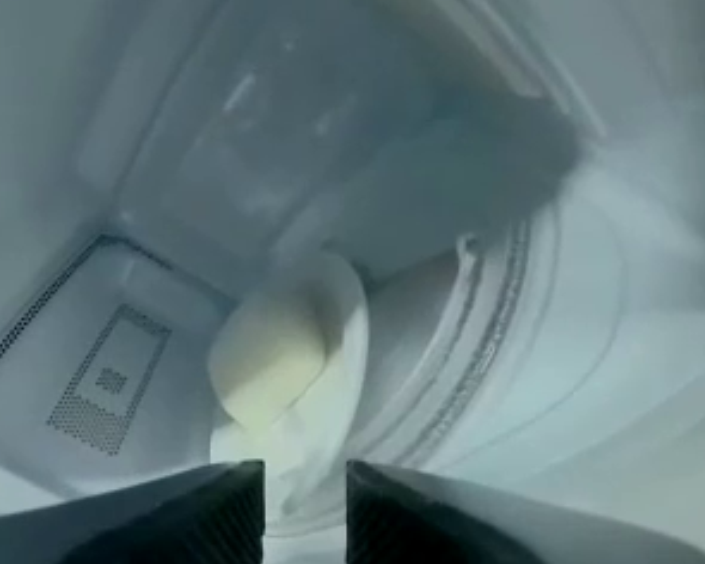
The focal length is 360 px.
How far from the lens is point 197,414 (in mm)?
259

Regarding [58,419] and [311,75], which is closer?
[58,419]

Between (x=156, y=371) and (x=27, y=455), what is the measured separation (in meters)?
0.128

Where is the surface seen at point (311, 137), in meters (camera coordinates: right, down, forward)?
(-0.031, -0.118, 0.281)

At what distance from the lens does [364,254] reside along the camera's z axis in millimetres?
210

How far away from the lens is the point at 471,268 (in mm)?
131

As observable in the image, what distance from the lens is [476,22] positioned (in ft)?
0.271

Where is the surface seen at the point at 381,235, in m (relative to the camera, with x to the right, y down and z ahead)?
(0.017, -0.027, 0.207)

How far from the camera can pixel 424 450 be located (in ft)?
0.353

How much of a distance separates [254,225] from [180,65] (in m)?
0.152

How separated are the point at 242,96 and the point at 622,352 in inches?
11.15

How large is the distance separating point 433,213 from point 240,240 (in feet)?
0.707

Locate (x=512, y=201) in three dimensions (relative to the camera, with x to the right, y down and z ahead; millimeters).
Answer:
(62, -31, 135)

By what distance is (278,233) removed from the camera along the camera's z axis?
332 millimetres

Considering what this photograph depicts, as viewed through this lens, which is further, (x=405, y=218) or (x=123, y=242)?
(x=123, y=242)

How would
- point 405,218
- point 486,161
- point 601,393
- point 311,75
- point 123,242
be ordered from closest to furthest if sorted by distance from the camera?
point 601,393 → point 486,161 → point 405,218 → point 311,75 → point 123,242

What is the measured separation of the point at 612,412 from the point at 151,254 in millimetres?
357

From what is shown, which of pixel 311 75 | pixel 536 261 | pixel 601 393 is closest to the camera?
pixel 601 393

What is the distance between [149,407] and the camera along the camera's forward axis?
0.801 ft

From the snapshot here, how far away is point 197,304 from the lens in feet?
1.086

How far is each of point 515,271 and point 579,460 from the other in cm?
6.2

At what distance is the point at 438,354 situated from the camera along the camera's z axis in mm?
120

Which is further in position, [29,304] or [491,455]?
[29,304]
